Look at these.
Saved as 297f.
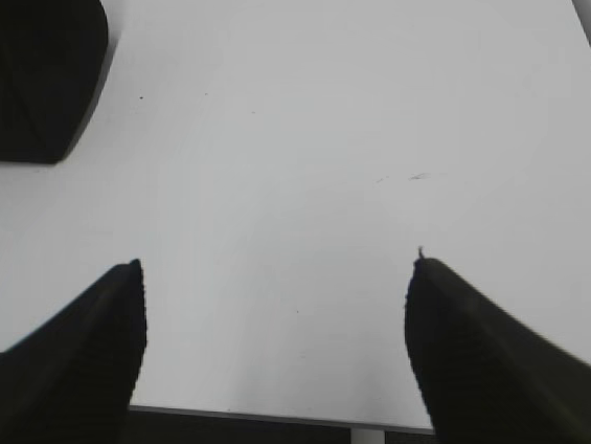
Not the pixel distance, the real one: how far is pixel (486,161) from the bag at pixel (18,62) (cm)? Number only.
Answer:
34.6
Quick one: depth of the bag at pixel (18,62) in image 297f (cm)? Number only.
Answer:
33.0
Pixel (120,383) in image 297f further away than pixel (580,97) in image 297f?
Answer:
No
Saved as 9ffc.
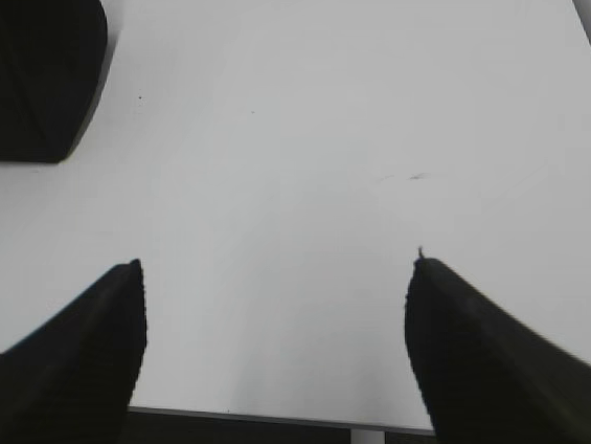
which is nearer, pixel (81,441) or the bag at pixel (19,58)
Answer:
pixel (81,441)
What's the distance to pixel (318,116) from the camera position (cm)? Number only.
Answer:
43.0
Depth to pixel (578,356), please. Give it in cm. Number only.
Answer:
33.1
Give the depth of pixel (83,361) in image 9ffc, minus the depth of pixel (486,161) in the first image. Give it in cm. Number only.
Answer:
-32.1
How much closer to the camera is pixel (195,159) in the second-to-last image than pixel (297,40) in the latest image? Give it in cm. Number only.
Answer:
7.4
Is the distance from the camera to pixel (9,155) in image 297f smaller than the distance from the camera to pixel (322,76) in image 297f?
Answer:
Yes
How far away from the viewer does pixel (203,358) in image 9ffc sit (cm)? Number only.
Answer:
32.6
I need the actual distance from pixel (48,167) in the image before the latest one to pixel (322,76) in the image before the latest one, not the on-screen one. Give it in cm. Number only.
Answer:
24.1
